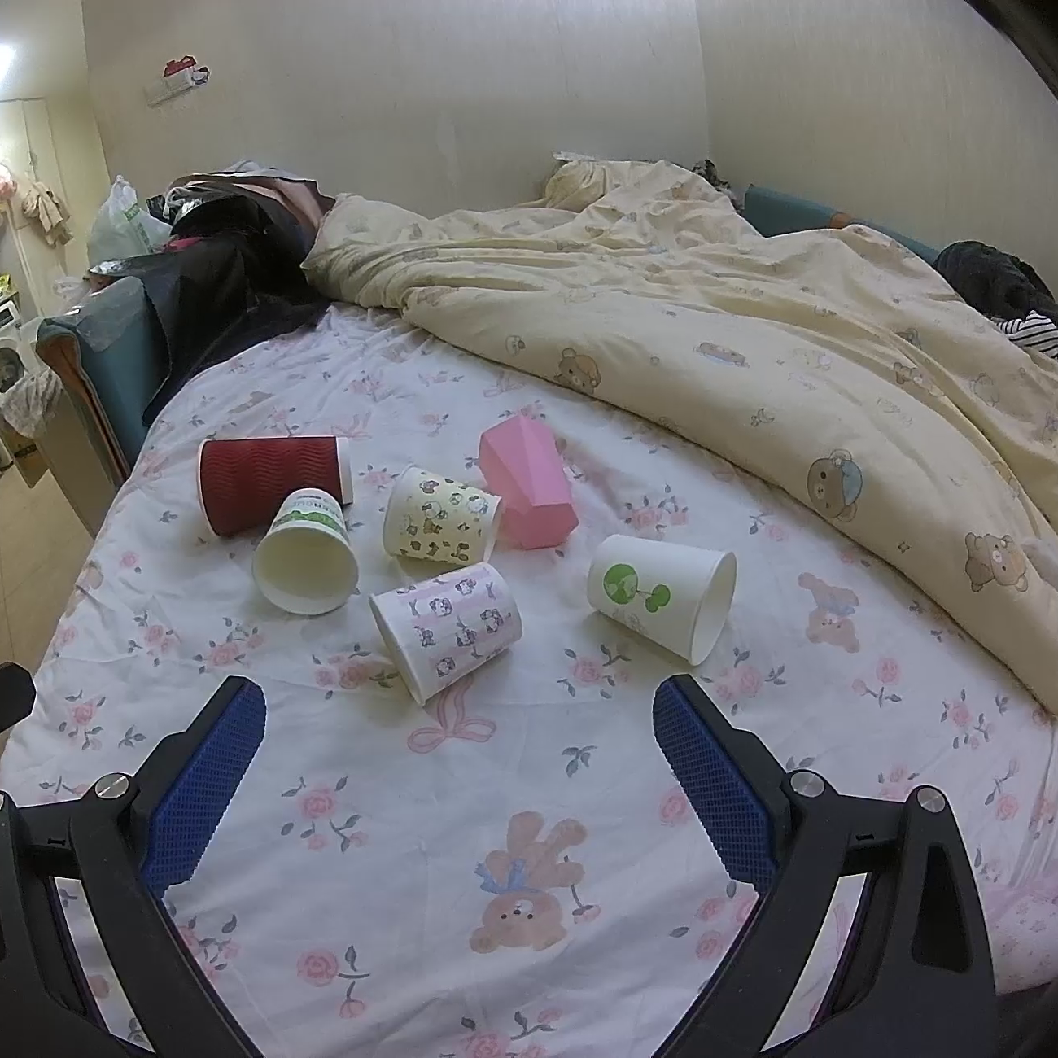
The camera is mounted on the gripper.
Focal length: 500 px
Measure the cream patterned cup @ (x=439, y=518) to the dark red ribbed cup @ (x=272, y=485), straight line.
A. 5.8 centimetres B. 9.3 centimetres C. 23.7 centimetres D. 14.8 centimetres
D
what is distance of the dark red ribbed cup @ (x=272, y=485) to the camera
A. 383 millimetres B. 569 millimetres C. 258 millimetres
A
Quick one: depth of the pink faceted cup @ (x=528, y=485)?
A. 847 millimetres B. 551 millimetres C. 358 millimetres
C
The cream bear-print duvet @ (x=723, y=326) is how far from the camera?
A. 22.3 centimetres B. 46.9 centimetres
B
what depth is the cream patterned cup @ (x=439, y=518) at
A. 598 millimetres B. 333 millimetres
B
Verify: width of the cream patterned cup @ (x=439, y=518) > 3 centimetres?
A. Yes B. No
A
